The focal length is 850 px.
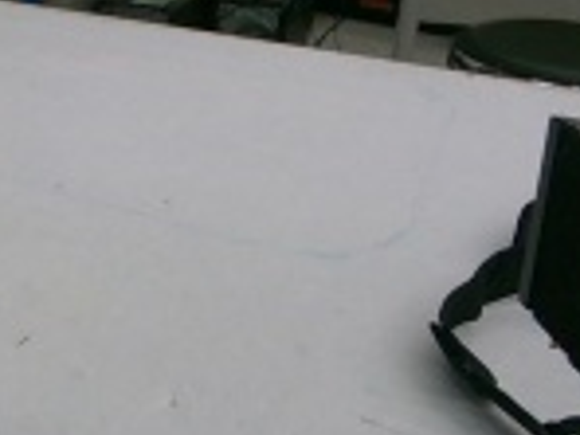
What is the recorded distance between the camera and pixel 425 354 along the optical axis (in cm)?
23.1

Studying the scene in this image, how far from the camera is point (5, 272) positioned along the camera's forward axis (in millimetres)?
238

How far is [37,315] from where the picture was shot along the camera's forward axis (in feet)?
0.731

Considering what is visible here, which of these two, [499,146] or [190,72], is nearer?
[499,146]

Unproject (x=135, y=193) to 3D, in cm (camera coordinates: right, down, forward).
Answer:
(-5.3, -0.8, 29.1)

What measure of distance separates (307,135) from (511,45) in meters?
1.011

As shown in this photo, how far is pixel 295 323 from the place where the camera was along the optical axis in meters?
0.236

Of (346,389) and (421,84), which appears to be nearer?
(346,389)

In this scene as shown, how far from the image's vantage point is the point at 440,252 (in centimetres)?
27.9

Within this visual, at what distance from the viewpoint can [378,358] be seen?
0.227 meters

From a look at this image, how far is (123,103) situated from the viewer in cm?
36.4

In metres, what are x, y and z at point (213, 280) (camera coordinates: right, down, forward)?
(-0.023, 0.018, 0.250)

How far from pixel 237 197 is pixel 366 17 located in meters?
2.796

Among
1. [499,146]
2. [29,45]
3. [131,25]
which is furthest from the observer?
[131,25]

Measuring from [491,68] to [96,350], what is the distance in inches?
43.23

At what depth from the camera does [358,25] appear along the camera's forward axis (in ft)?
9.673

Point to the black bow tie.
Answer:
(511, 401)

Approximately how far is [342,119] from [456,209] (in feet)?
0.271
